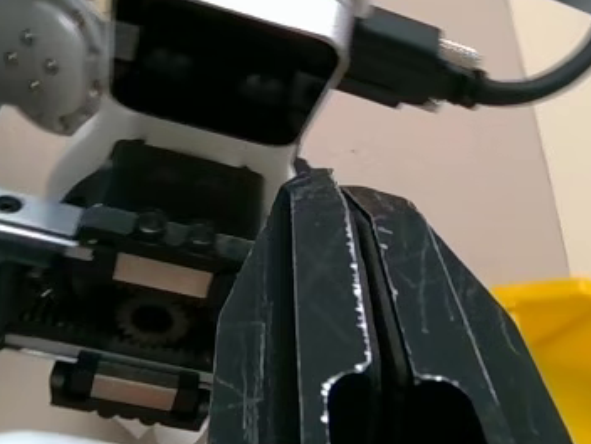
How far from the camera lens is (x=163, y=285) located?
141mm

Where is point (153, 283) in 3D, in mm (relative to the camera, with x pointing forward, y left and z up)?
(142, 30, -13)

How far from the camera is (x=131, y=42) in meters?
0.12

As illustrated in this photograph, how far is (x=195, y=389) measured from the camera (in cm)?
15.6

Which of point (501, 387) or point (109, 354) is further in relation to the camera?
point (109, 354)

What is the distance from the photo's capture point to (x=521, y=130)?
0.55m

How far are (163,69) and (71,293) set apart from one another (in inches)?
2.16

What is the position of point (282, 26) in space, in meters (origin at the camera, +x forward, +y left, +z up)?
(0.111, 0.002, 0.034)

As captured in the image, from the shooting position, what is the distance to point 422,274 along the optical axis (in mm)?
71

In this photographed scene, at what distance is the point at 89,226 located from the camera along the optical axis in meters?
0.13

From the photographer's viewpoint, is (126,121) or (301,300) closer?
(301,300)

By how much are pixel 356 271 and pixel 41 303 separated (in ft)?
0.34

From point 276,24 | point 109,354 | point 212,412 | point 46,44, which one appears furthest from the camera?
point 46,44

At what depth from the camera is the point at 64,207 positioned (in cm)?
14.5

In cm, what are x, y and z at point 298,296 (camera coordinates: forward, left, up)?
(6.5, 0.0, -0.7)

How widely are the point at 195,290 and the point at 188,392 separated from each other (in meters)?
0.03

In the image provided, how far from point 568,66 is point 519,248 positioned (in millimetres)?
336

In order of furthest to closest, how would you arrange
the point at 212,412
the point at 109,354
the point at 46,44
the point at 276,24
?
1. the point at 46,44
2. the point at 109,354
3. the point at 276,24
4. the point at 212,412

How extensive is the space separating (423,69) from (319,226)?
9.3 cm

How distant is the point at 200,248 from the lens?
0.445 ft

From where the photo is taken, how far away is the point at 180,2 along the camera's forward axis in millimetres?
109

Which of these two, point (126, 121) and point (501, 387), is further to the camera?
point (126, 121)

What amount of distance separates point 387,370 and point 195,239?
79mm
